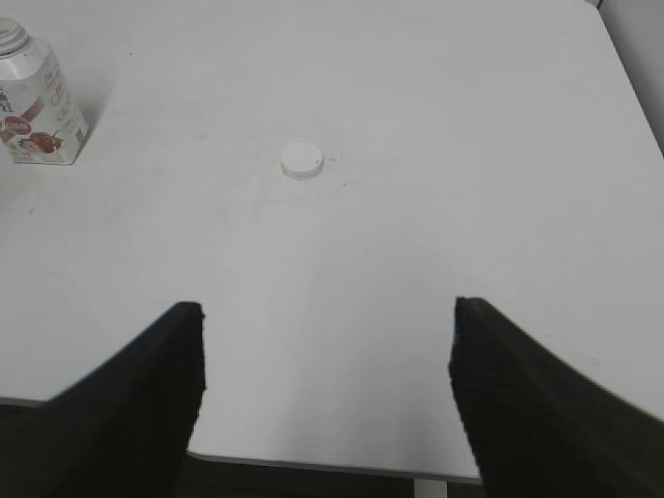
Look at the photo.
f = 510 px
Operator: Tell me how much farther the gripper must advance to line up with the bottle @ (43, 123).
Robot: 32.9 centimeters forward.
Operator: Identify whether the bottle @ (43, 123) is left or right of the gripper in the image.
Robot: From what I can see, left.
